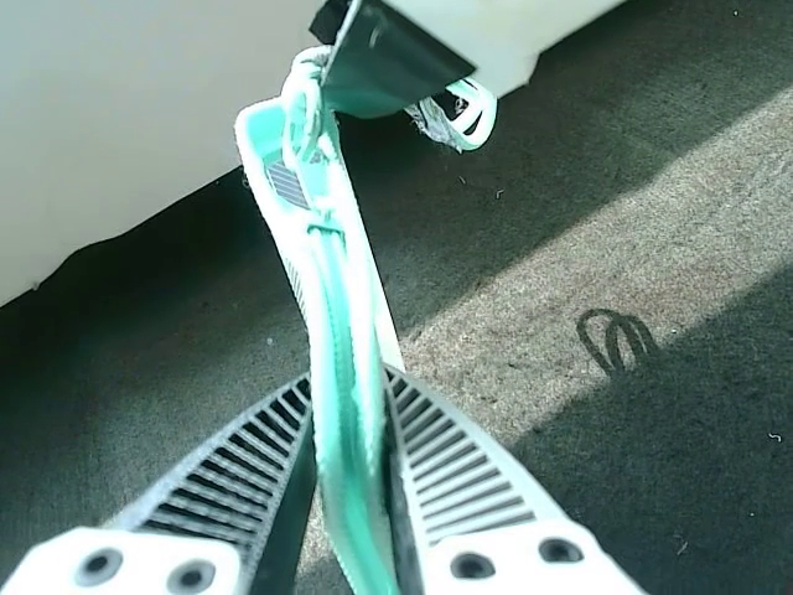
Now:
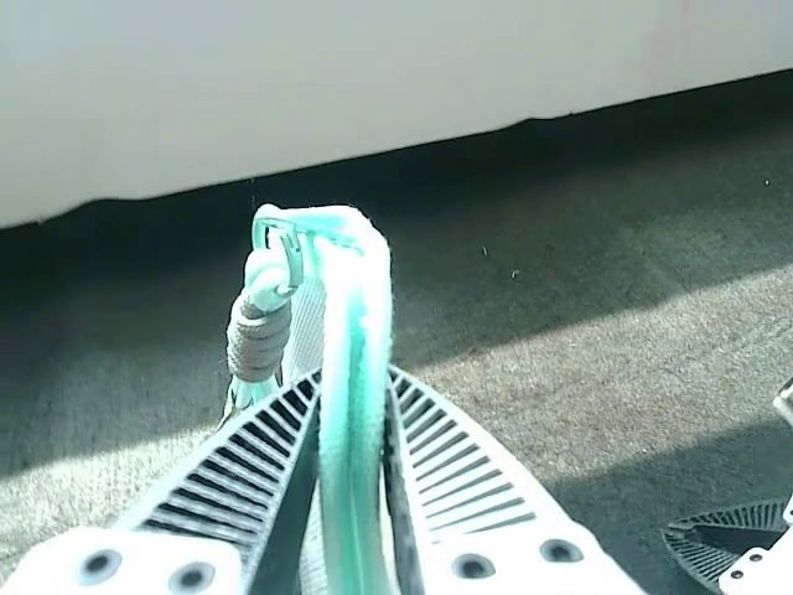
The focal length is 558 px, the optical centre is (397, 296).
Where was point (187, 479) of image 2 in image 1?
on the gripper
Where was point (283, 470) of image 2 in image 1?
on the gripper
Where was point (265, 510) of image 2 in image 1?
on the gripper
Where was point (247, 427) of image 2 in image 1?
on the gripper
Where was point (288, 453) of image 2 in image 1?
on the gripper
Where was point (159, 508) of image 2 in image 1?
on the gripper
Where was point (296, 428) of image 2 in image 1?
on the gripper
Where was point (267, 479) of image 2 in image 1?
on the gripper
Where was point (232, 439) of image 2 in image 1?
on the gripper
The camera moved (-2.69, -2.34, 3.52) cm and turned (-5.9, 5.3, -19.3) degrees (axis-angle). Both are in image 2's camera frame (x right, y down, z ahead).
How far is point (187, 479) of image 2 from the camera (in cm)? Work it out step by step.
Match in image 1: it moves with the camera, so can't triangulate
Estimated depth ≈ 9.3 cm
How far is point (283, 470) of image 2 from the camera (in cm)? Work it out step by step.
Match in image 1: it moves with the camera, so can't triangulate
Estimated depth ≈ 9.9 cm
